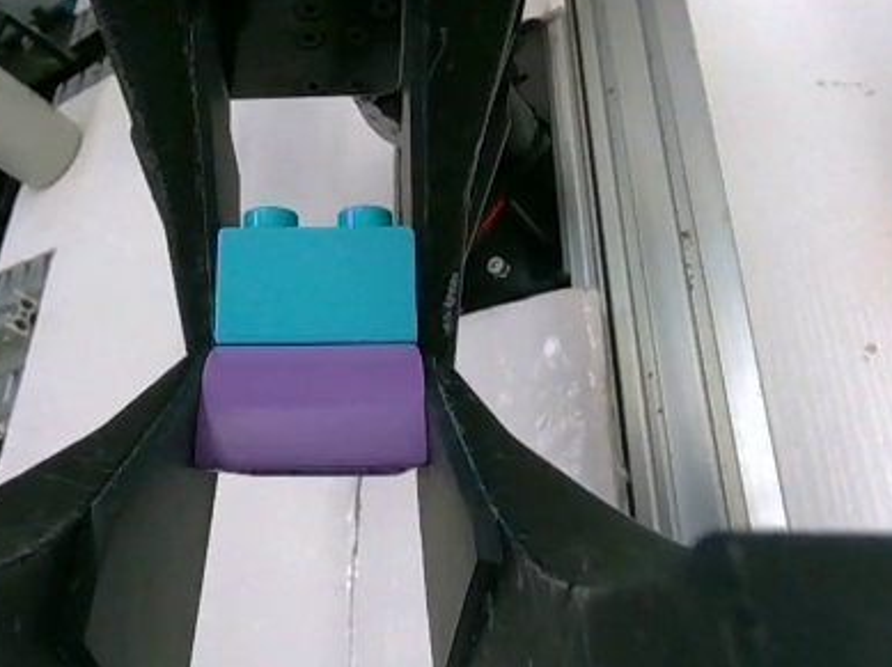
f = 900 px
1. How broad is the teal brick at pixel (x=294, y=287)?
1.9 centimeters
2. how far between the teal brick at pixel (x=294, y=287) and the purple brick at pixel (x=283, y=409)
2.0 centimeters
3. Let me know the length of the teal brick at pixel (x=294, y=287).
[a] 3.1 centimeters
[b] 1.6 centimeters
a
